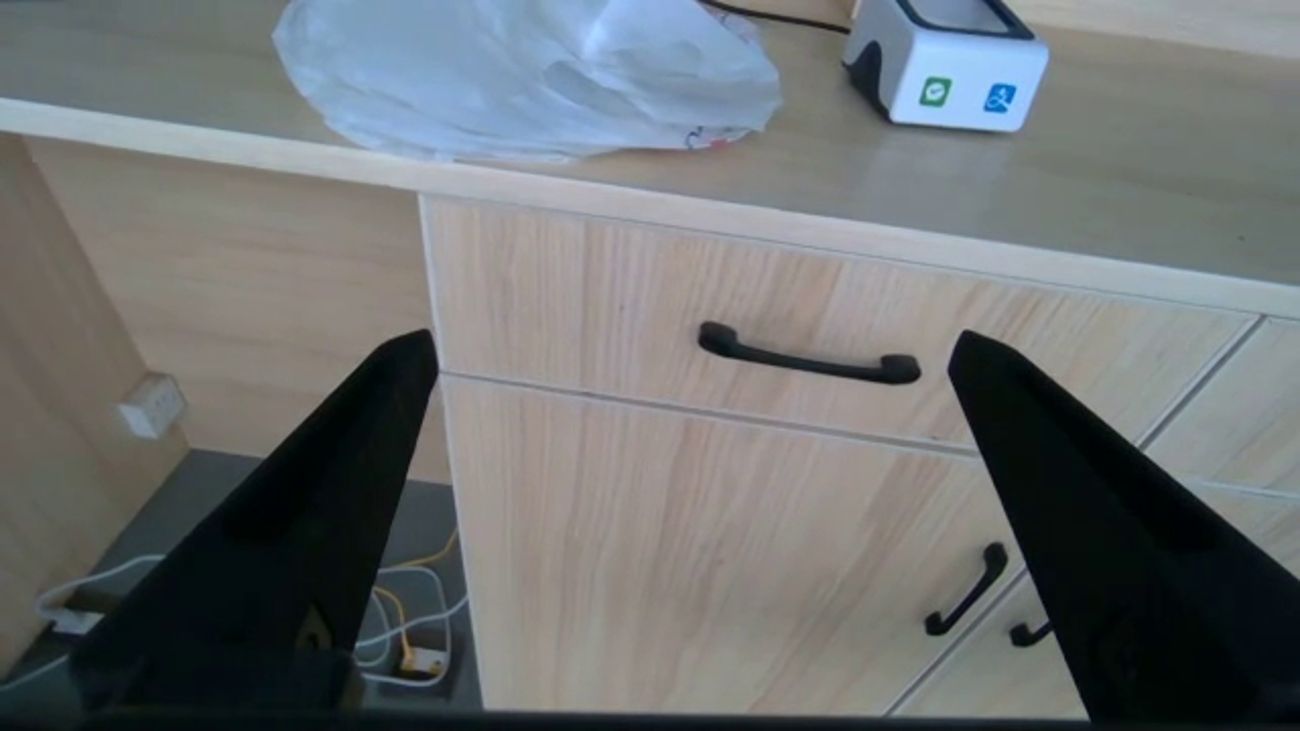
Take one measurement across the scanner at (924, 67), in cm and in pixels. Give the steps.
Physical span ≈ 11.5 cm
Opposite edges: (843, 67), (1047, 67)
Apparent span = 1047 − 843 = 204 px
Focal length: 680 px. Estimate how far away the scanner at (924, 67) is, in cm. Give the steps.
Distance from the camera = focal length × physical span / apparent span = 680 × 11.5 / 204 = 38.3 cm
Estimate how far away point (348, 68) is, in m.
0.351
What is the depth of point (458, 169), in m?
0.346
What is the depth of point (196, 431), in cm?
137.2
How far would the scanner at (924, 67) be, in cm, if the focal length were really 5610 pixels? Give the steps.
Distance from the camera = focal length × physical span / apparent span = 5610 × 11.5 / 204 = 316.2 cm
